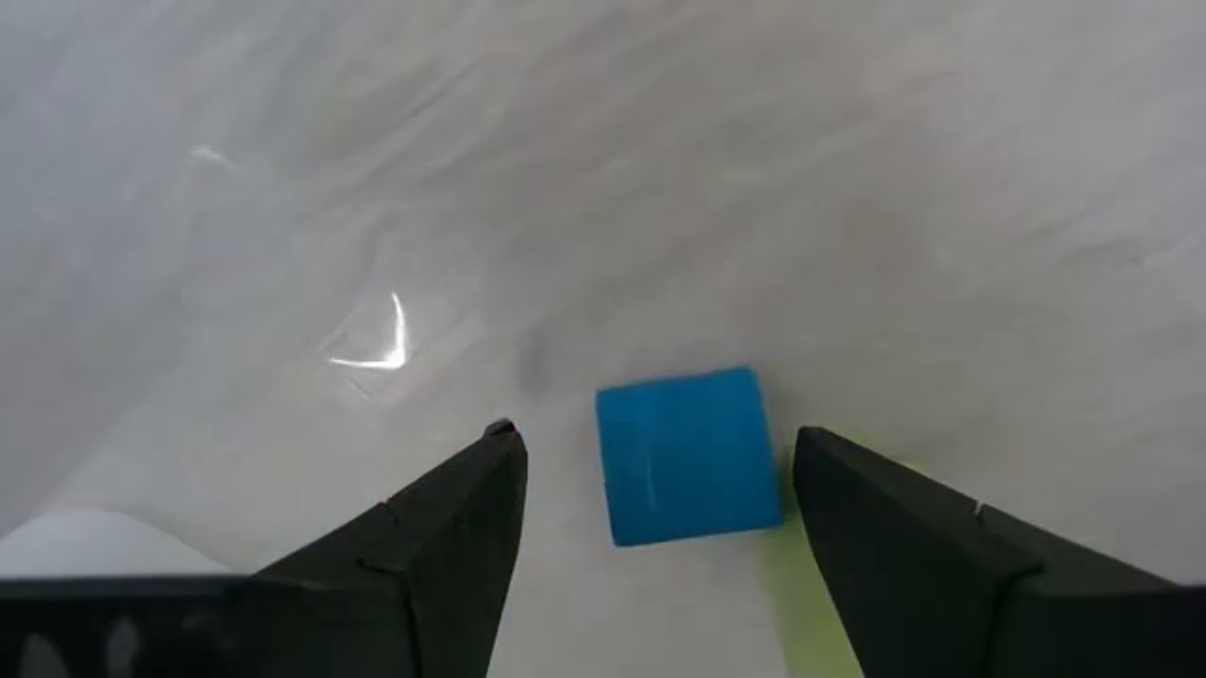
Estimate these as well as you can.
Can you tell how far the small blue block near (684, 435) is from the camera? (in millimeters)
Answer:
108 mm
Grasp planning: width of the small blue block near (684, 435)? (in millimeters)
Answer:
29 mm
